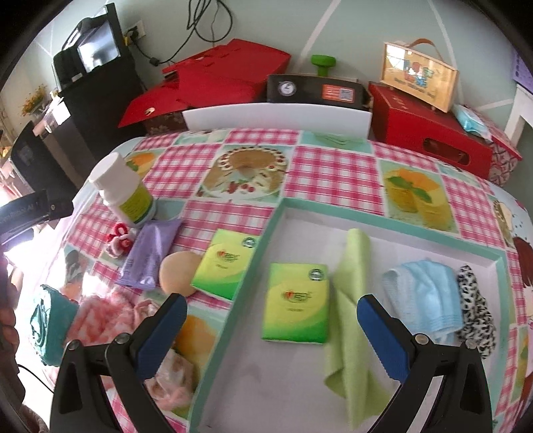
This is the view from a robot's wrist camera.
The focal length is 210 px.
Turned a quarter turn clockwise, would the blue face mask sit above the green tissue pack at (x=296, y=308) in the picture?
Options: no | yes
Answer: no
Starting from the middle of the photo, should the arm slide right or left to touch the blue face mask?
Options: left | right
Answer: right
